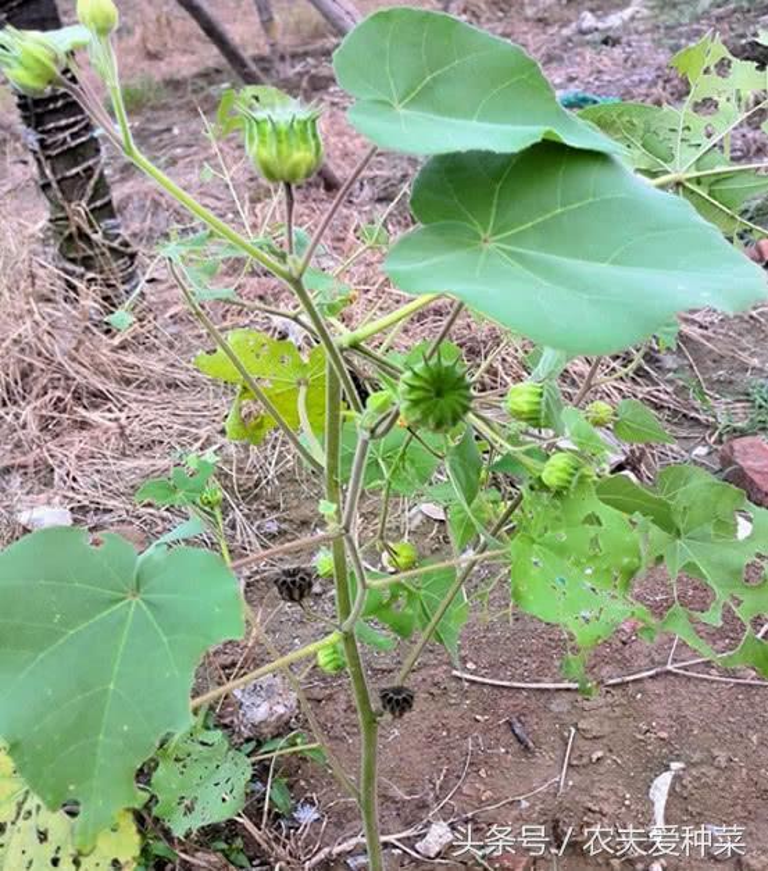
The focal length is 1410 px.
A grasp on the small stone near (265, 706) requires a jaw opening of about 3.0 centimeters.
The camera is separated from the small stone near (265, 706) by 63.7 centimeters.
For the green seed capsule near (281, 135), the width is 2.1 centimeters.
